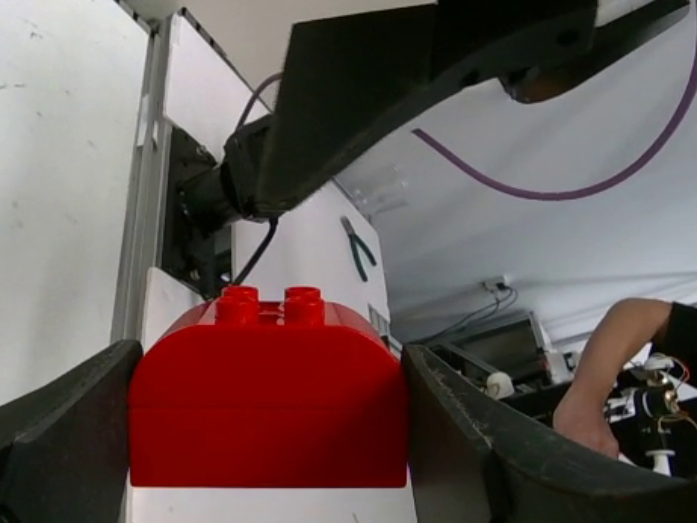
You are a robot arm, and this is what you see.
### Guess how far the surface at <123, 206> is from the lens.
21.6 in

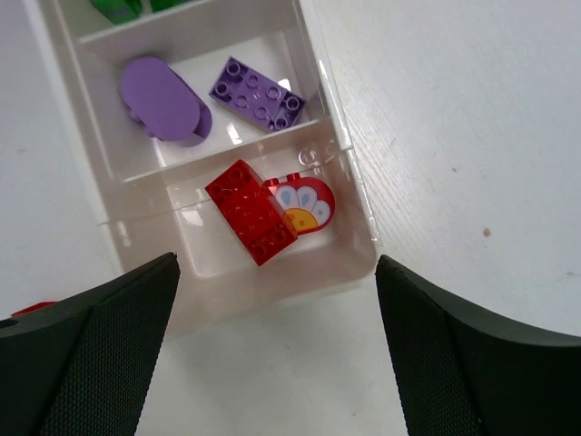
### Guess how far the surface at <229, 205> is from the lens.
9.0 in

